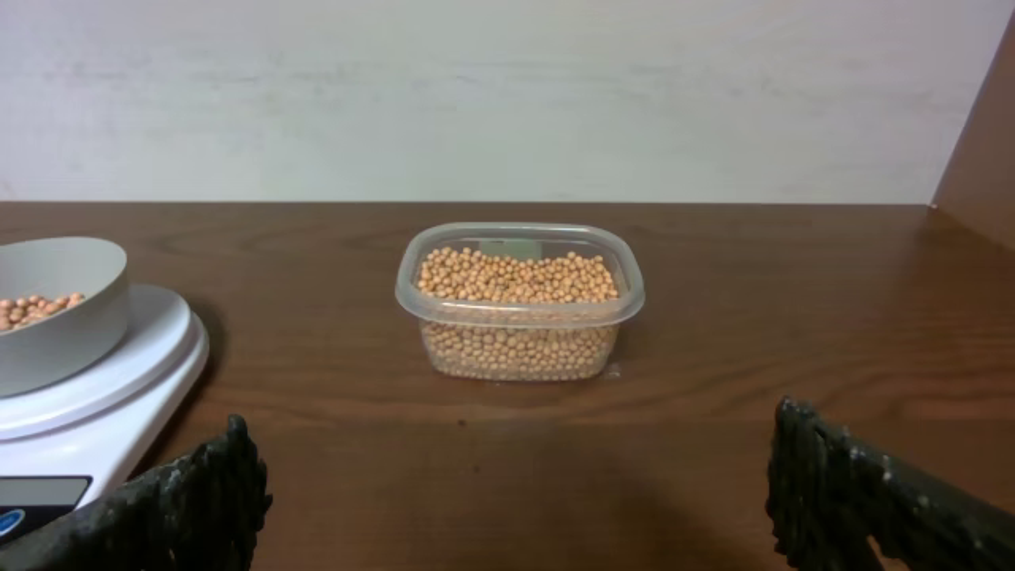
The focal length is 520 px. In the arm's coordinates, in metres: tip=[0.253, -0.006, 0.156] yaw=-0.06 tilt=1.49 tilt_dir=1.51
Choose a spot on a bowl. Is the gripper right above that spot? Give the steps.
Bowl: pixel (56, 325)
Going straight down, the gripper lands: below the picture
Error right in the picture ≈ -0.238 m
Error up in the picture ≈ 0.156 m
Picture right, in the arm's axes = (cos(yaw), sin(yaw)) = (cos(-0.06), sin(-0.06)) = (0.998, -0.060)
Picture up, in the arm's axes = (-sin(yaw), cos(yaw)) = (0.060, 0.998)
Move = error right × picture right + error up × picture up = -0.238 × (0.998, -0.060) + 0.156 × (0.060, 0.998) = (-0.228, 0.170) m
New position = tip + move = (0.253, -0.006) + (-0.228, 0.170) = (0.025, 0.164) m
Distance to move = √((-0.228)² + 0.170²) = 0.284 m
Lined up (within 0.02 m)? 0.284 ≥ 0.02, so no
